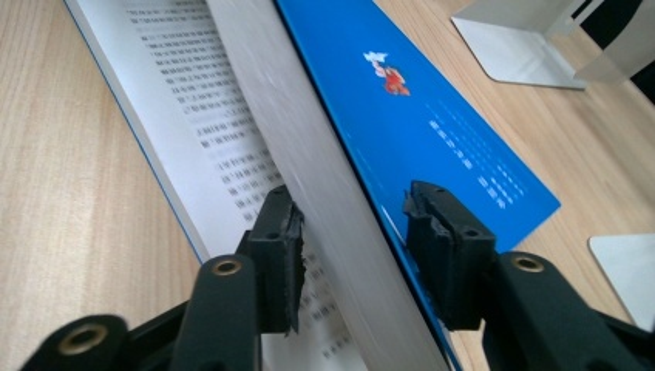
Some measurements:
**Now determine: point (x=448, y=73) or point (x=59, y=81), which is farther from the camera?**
Point (x=448, y=73).

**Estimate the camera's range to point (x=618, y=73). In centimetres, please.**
29.5 centimetres.

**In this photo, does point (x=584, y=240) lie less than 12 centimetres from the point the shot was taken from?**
No.

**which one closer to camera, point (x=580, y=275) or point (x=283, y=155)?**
Point (x=283, y=155).

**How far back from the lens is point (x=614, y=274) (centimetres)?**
20.3 centimetres.

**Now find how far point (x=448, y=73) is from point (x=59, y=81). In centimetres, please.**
25.1 centimetres.

